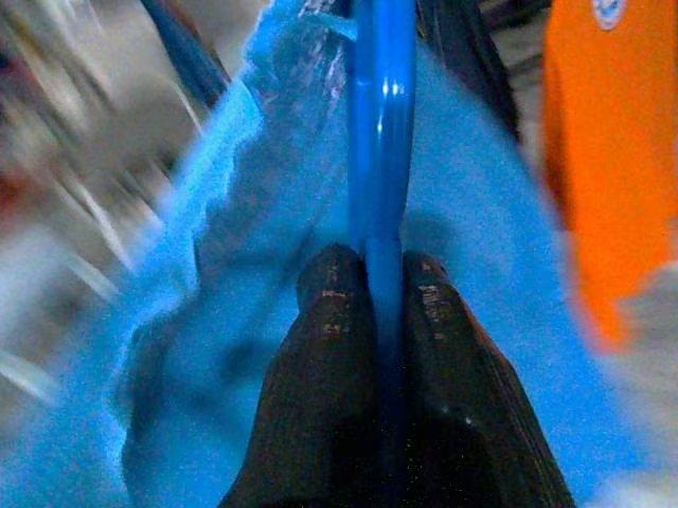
Question: Does the spot at pixel column 412, row 338 appear closer to the camera than the spot at pixel column 311, row 221 in this picture?
Answer: Yes.

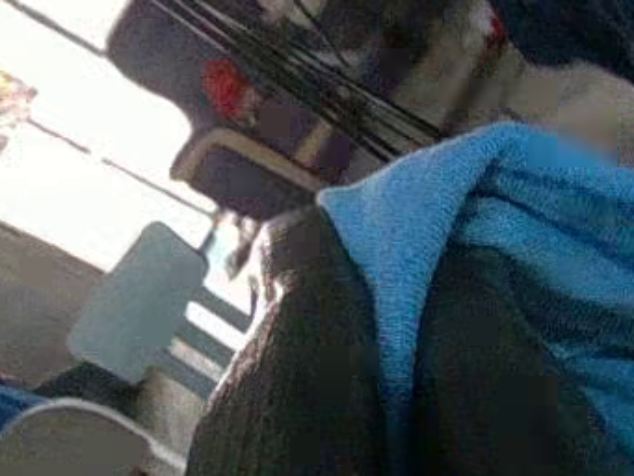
Question: Does the spot at pixel column 460, row 372 appear closer to the camera than the spot at pixel column 530, row 298 in this picture?
Answer: Yes.

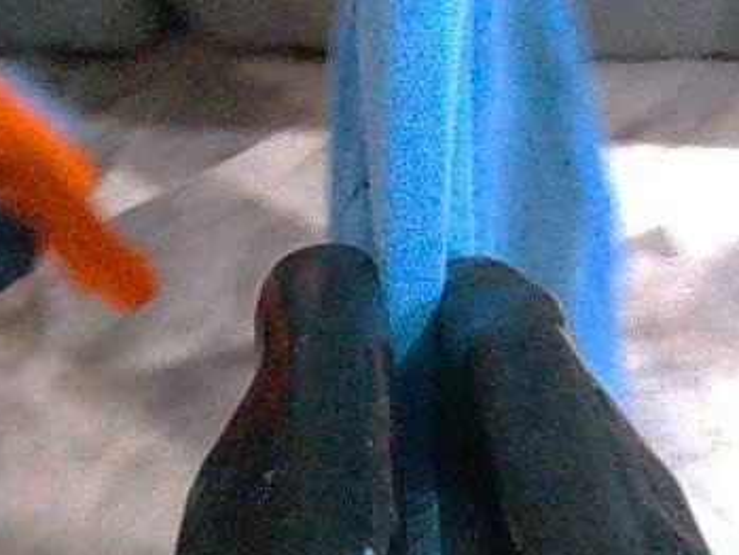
Question: Does the spot at pixel column 682, row 208 appear closer to the camera than the spot at pixel column 244, row 153 in this picture?
Answer: Yes.

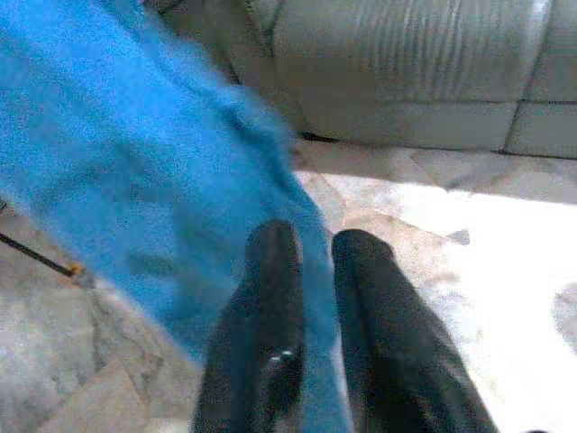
Question: Does the spot at pixel column 16, row 336 appear closer to the camera than the spot at pixel column 511, row 417 in this picture?
Answer: No.

